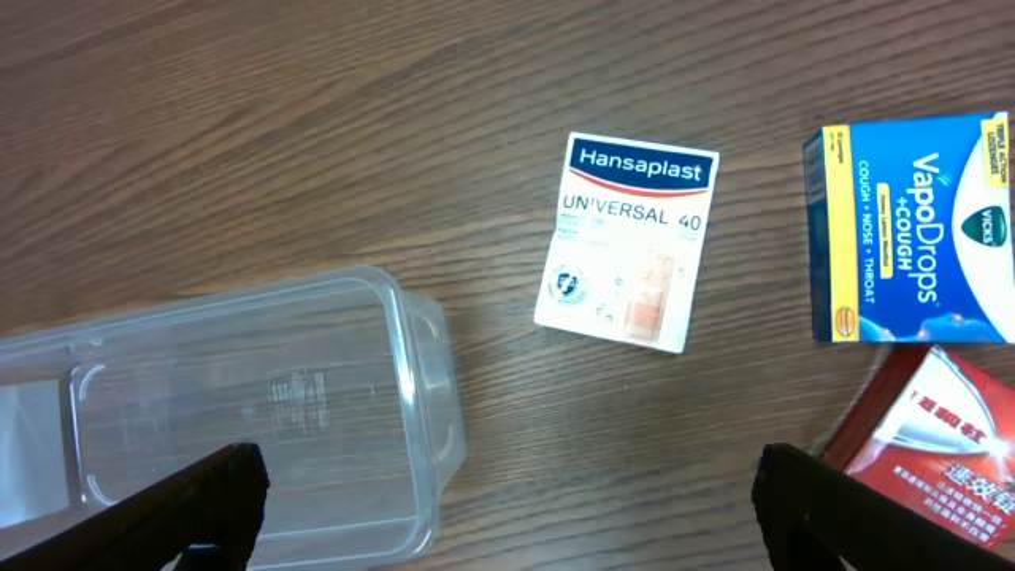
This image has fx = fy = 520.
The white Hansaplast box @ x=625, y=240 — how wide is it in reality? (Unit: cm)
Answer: About 7.7cm.
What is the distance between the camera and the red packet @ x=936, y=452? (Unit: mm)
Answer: The camera is 243mm from the red packet @ x=936, y=452.
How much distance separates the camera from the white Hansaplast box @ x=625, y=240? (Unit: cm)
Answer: Close to 26.8cm.
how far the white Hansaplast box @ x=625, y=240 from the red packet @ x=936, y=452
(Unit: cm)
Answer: It comes to 17.9cm.
